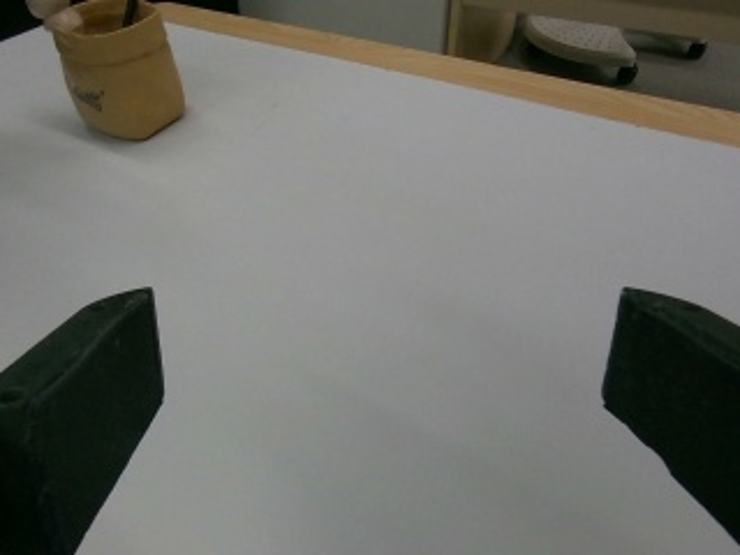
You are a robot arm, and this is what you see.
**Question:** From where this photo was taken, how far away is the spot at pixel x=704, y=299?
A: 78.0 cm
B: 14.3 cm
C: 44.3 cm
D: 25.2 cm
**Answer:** D

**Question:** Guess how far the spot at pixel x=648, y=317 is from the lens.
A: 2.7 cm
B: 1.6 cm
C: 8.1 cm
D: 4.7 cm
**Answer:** C

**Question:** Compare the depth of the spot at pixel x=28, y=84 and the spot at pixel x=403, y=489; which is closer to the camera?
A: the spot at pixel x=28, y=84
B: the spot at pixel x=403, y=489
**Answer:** B

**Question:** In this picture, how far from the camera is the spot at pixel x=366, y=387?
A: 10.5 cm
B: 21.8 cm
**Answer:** B

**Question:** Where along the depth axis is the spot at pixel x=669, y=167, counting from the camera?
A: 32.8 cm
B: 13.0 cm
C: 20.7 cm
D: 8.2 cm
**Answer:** A

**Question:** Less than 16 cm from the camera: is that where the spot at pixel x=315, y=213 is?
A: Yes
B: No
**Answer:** B

